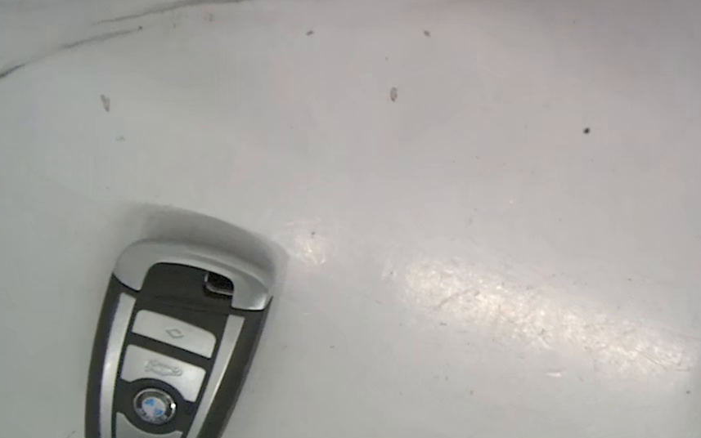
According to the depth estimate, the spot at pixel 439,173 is 14.3cm from the camera.
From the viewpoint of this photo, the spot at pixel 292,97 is 14.3cm away.
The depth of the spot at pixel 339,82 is 13.9cm.
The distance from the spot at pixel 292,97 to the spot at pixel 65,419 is 12.8cm.
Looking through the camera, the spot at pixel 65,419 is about 20.1cm away.
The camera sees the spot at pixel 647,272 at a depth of 14.3cm.
